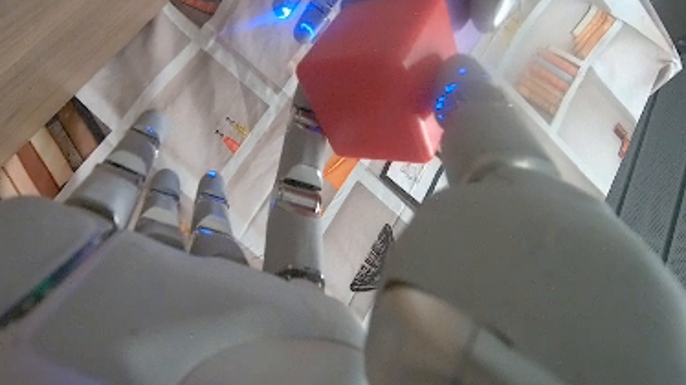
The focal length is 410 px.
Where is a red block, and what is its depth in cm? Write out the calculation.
Location: (380, 76)
Endpoints: (363, 3), (402, 159)
Size in the image = √((402 − 363)² + (159 − 3)²) = 161 px
True size ≈ 5.7 cm
Depth = focal length × true size ÷ size in the image = 410 × 5.7 ÷ 161 = 14.5 cm
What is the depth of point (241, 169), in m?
0.603
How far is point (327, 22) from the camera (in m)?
0.268
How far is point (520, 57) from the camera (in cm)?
78.1
